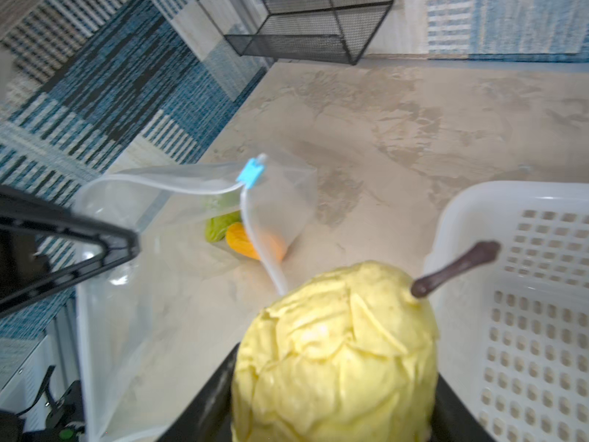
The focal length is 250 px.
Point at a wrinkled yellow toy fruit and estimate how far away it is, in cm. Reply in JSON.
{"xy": [335, 373], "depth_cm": 5.9}
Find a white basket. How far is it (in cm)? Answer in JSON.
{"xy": [561, 323], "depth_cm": 21.0}
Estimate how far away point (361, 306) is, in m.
0.066
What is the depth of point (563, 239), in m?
0.178
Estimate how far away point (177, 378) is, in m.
0.344
